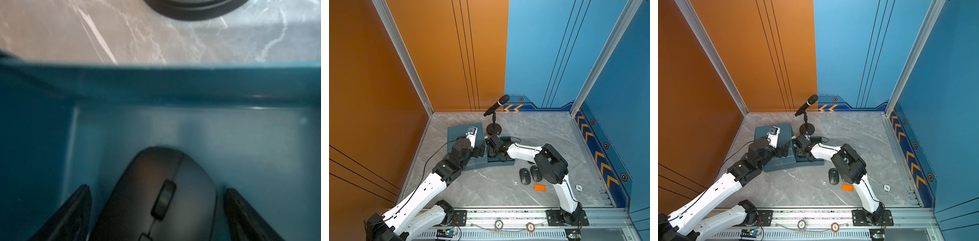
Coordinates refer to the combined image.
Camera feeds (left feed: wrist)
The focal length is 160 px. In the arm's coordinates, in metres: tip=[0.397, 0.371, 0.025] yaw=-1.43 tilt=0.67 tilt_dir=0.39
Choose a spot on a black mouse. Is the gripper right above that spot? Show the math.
Black mouse: at (160, 204)
Spot straight below the gripper: (166, 198)
Error right in the picture ≈ 0.000 m
Error up in the picture ≈ 0.001 m
Picture right, in the arm's axes = (cos(yaw), sin(yaw)) = (cos(-1.43), sin(-1.43)) = (0.140, -0.990)
Picture up, in the arm's axes = (-sin(yaw), cos(yaw)) = (0.990, 0.140)
Move = error right · picture right + error up · picture up = 0.000 · (0.140, -0.990) + 0.001 · (0.990, 0.140) = (0.001, 0.000) m
Goal = tip + move = (0.397, 0.371) + (0.001, 0.000) = (0.398, 0.371) m
Length of the move = √(0.001² + 0.000²) = 0.001 m
Lined up (within 0.02 m)? 0.001 < 0.02, so yes
